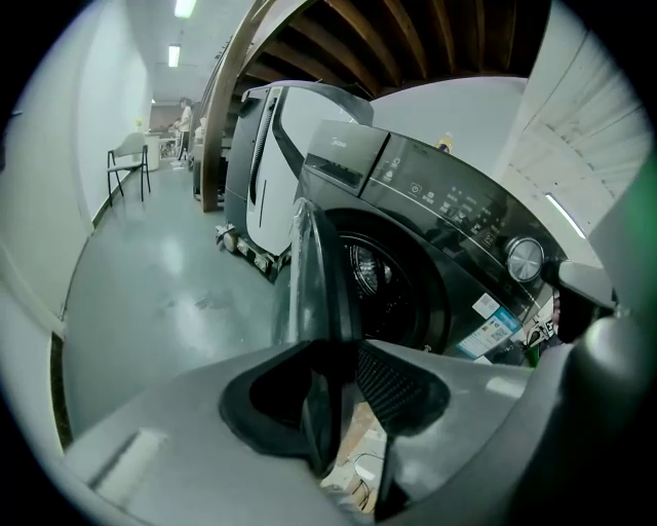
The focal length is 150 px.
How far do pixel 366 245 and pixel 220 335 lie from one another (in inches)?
30.11

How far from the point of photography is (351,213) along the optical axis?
0.30 metres

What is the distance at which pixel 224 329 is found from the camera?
63.4 centimetres

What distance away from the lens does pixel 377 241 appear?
293 mm

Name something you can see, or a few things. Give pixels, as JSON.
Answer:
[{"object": "door", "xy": [308, 267]}]

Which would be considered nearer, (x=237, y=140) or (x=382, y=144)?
(x=382, y=144)

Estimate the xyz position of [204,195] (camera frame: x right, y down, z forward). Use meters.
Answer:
(-1.185, -0.645, 1.156)

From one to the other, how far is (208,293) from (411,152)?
1.02 meters

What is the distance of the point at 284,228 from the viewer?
27.04 inches

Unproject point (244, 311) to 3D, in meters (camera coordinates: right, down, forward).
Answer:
(-0.454, 0.255, 0.743)

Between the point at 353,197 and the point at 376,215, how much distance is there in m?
0.06

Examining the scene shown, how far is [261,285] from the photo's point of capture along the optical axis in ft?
2.97

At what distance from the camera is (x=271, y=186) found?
61.6 cm

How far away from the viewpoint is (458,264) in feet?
0.66

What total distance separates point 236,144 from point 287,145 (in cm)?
37.2

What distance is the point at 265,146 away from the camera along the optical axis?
0.55 meters

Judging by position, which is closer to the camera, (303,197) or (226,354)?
(303,197)

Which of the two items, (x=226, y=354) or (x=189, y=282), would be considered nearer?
(x=226, y=354)
